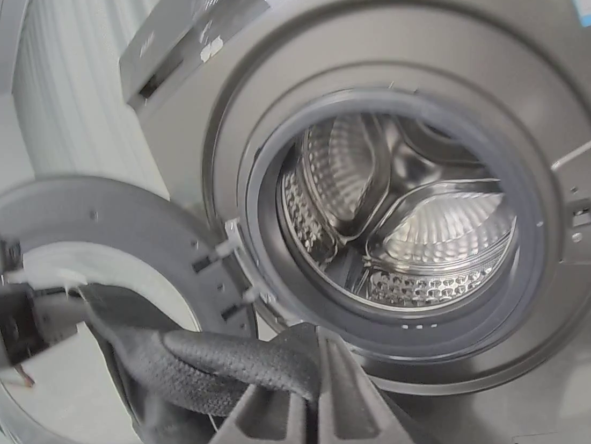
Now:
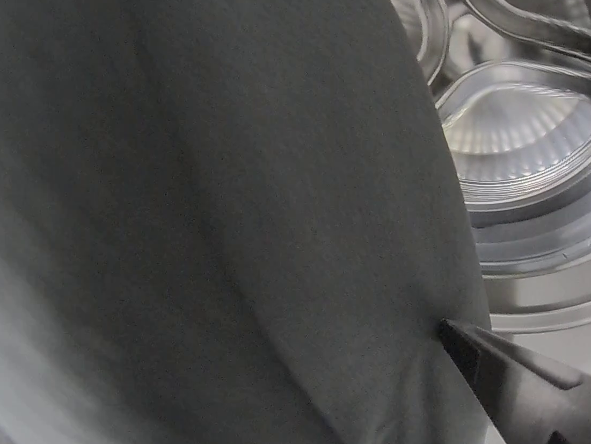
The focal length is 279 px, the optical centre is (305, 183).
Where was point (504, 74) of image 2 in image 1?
[442, 188]
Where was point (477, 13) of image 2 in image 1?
[415, 148]
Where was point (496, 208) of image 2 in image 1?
[426, 313]
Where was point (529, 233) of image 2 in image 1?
[440, 339]
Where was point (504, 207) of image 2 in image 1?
[431, 312]
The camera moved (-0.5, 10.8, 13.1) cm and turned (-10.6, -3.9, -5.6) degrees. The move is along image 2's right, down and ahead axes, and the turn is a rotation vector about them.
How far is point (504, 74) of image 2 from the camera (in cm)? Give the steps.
Same point in image 1: (442, 188)
Lens distortion: too large to triangulate
Depth by eye ≈ 34.9 cm
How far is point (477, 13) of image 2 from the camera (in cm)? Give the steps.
Same point in image 1: (415, 148)
Lens distortion: too large to triangulate
Depth by eye ≈ 32.4 cm
